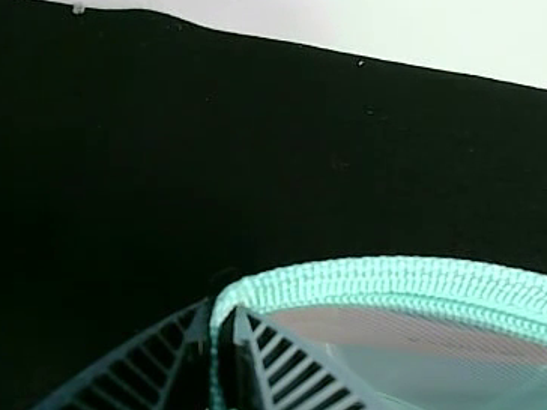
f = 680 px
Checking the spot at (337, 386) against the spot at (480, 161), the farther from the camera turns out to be the spot at (480, 161).
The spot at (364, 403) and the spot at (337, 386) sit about 0.2 inches from each other.
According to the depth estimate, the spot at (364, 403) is 4.0 inches from the camera.
